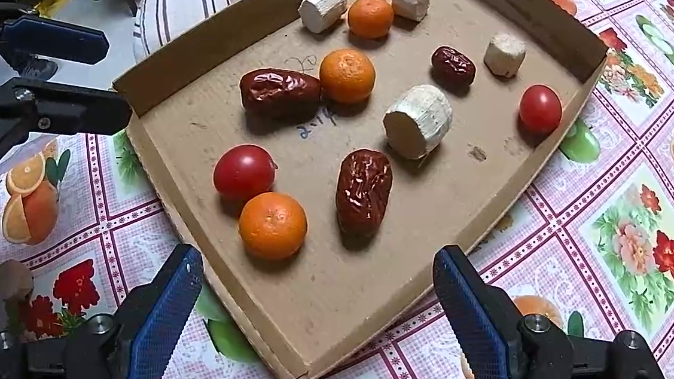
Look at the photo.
Numbering them 1 and 2 from the left in this photo, which gets number 1, the wrinkled red date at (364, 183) or the green fruit at (228, 340)?

The green fruit

Which side of the wrinkled red date, left or right from the camera's view, is nearer to the green fruit at (228, 340) for a hand to reach in?

Left

